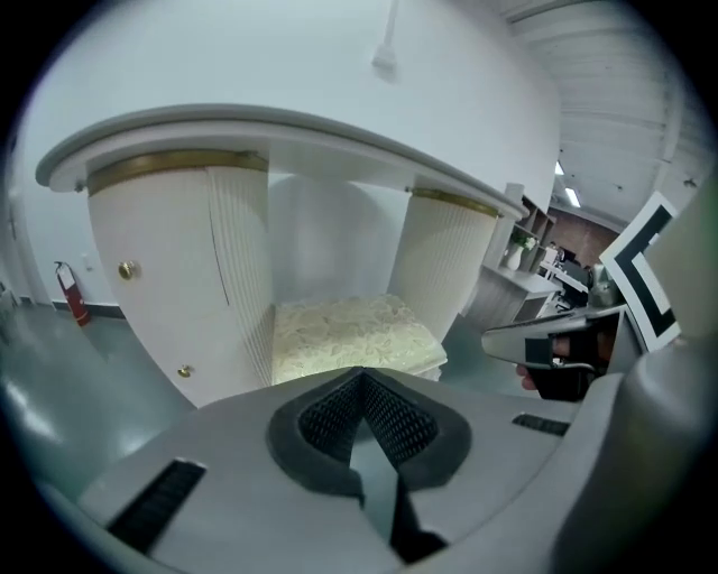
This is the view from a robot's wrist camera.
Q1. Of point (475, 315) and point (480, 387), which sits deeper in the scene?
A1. Looks like point (475, 315).

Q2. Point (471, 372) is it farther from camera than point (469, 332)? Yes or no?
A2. no

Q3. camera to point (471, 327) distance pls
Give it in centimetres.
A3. 110.2 cm.

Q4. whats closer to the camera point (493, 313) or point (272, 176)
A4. Going with point (272, 176).

